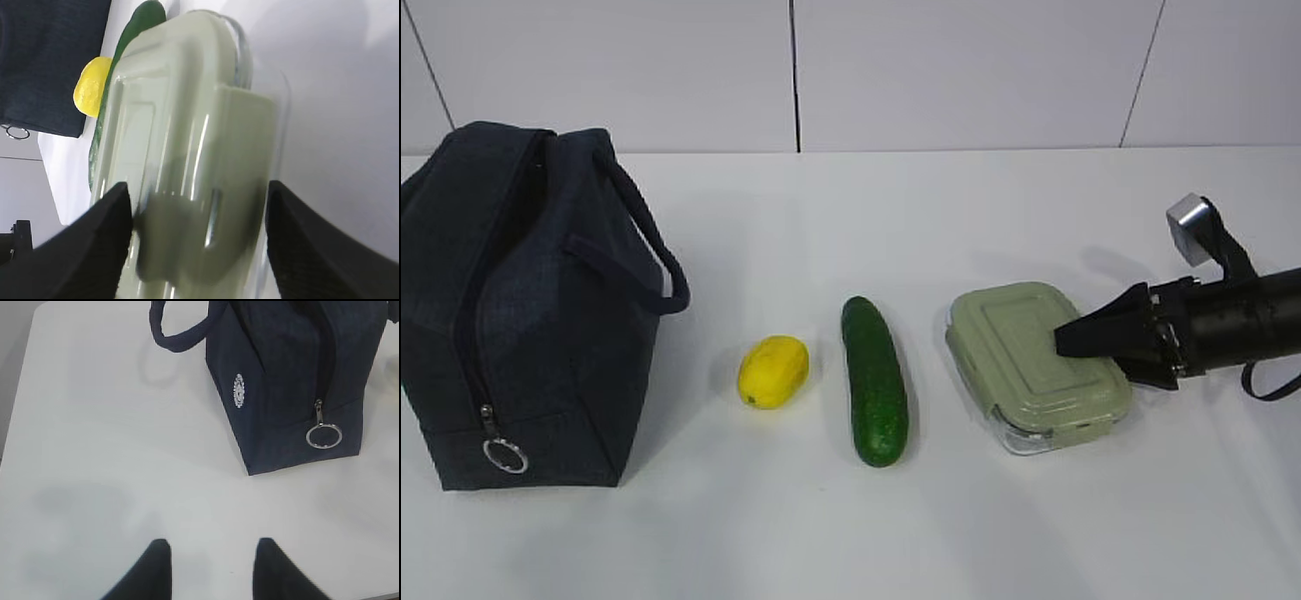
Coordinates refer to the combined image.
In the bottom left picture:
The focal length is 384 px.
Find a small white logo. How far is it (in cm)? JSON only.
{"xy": [238, 391], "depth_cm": 41.2}
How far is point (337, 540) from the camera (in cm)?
37.3
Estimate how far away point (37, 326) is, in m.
0.700
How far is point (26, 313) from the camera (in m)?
0.748
